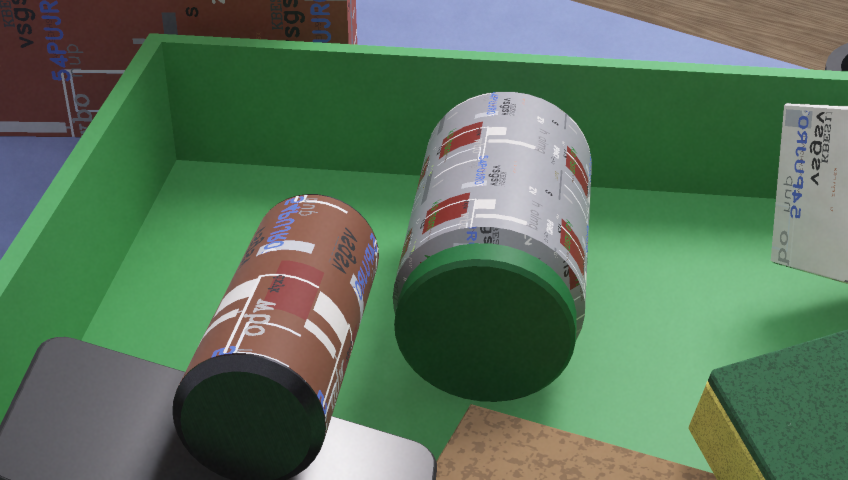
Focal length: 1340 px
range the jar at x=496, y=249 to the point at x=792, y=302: 177 mm
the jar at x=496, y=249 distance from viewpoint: 535 mm
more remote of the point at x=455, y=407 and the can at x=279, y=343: the point at x=455, y=407
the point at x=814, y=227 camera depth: 589 mm
